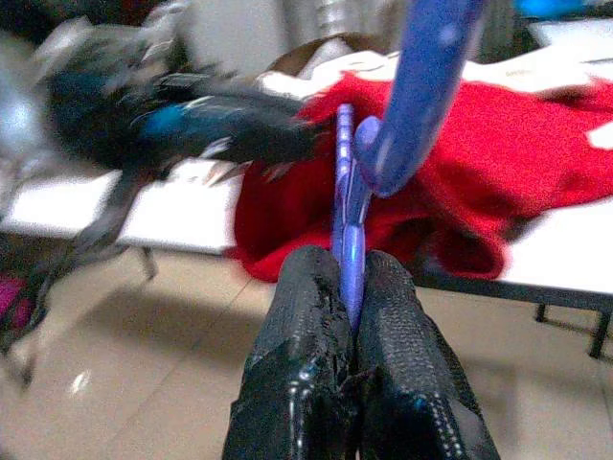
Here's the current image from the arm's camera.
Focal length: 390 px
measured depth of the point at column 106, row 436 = 94.2 cm
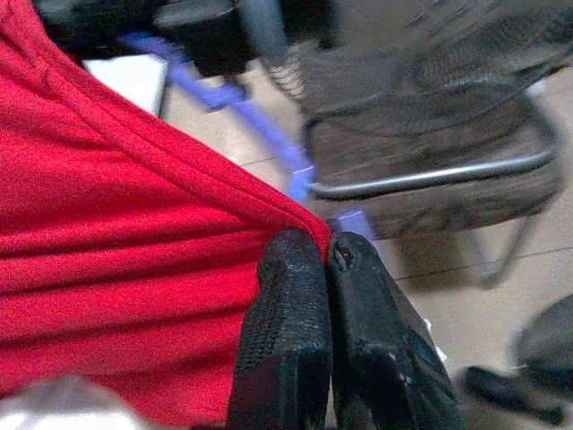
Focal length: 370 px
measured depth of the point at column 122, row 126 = 10.9 cm
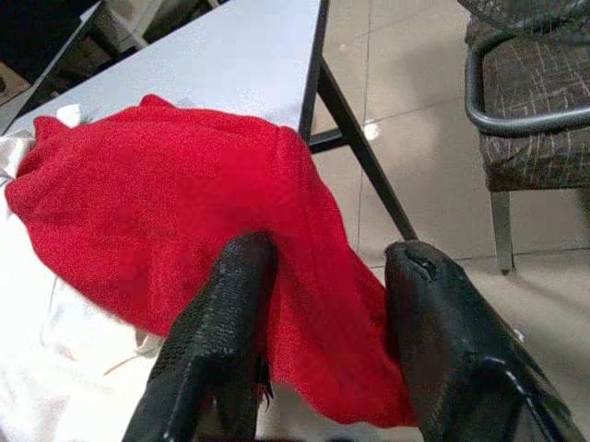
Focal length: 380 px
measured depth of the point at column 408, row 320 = 7.7 cm
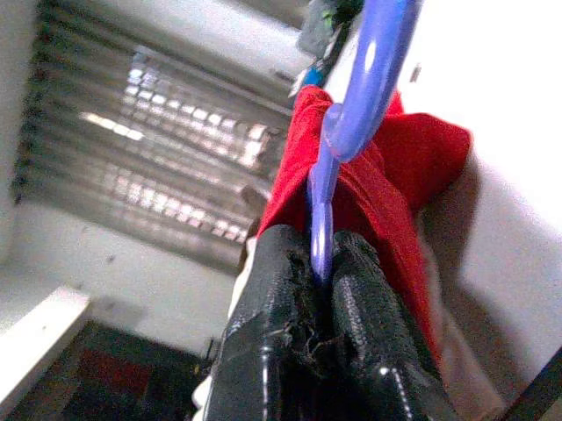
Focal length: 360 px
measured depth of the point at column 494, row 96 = 27.6 cm
